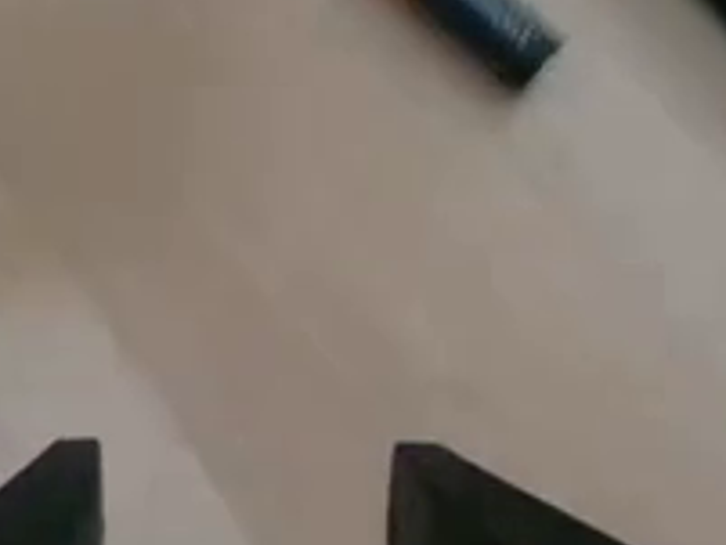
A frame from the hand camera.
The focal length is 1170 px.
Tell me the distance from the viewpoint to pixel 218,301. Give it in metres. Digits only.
0.221
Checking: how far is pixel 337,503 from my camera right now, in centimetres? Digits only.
21.3
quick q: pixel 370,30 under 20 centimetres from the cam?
No.
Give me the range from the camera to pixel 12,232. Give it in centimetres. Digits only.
21.4
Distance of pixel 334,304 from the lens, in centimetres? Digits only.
22.8
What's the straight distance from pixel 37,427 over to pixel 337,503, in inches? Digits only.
2.2
